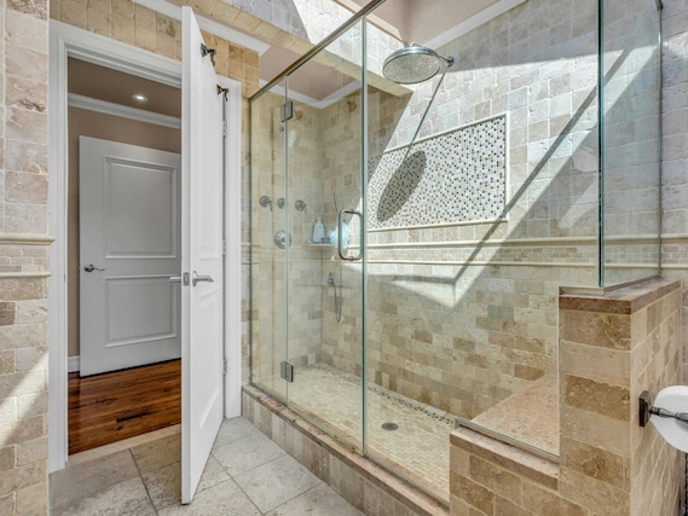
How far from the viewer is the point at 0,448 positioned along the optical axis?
4.02 ft

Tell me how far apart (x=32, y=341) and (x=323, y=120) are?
1.75 m

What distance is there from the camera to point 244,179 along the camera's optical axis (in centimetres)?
236

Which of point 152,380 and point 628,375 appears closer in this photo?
point 628,375

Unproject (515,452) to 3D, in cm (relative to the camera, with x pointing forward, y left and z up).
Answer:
(95, -46, -52)

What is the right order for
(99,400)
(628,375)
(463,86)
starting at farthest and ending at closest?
(99,400), (463,86), (628,375)

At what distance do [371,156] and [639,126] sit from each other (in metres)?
1.25

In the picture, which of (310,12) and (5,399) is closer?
(5,399)

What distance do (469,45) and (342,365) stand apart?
6.61ft

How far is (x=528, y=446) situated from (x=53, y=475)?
2036 mm

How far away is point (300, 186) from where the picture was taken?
7.72 feet

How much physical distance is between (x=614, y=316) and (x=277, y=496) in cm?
148

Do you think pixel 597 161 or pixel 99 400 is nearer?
pixel 597 161

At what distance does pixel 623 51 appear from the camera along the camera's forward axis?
107 centimetres

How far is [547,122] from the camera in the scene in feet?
5.71

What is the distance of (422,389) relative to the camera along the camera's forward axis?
2296 mm

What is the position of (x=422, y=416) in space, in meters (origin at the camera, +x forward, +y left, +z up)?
(2.13, -0.47, -0.94)

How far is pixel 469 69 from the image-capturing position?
2080 mm

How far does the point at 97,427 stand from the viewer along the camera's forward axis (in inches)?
85.7

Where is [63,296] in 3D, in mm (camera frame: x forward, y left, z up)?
(1764, 1329, -183)

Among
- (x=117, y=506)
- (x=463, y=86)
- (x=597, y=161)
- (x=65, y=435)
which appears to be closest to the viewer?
(x=597, y=161)

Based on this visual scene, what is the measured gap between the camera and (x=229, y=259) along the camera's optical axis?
2274 mm

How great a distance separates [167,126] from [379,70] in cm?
250
